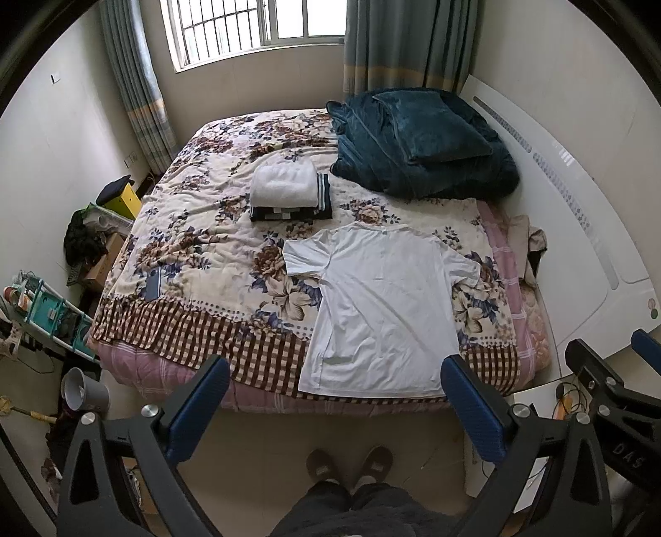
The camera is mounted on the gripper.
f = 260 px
[request] distance camera point (336, 62)
(Unit: m) Roughly is fine. Number only.
[reply] 1.40
[request] Check whether the camera can see a floral bedspread.
[reply] yes
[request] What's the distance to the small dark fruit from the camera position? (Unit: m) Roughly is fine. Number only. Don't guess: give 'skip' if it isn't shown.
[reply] skip
[request] Guess how far the phone is from the lens. (Unit: m) Roughly is fine. Number only. Don't guess: give 'skip' if it isn't shown.
[reply] 0.80
[request] What's the z-distance of the white T-shirt @ (382, 306) from the camera? (Unit: m) Roughly is fine. Number only. Don't guess: give 'skip' if it isn't shown.
[reply] 0.74
